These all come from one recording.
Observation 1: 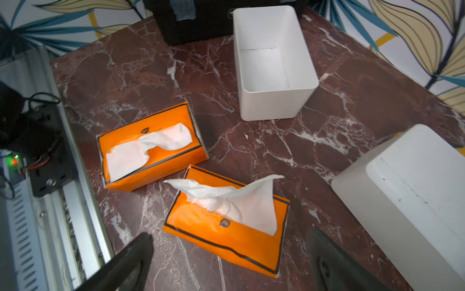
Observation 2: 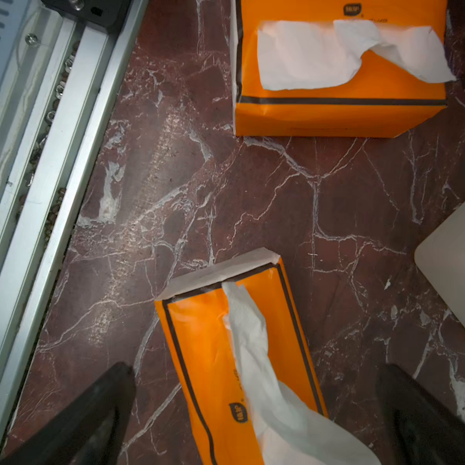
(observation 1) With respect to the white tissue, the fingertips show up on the right side of the frame.
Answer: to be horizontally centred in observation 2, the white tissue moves left.
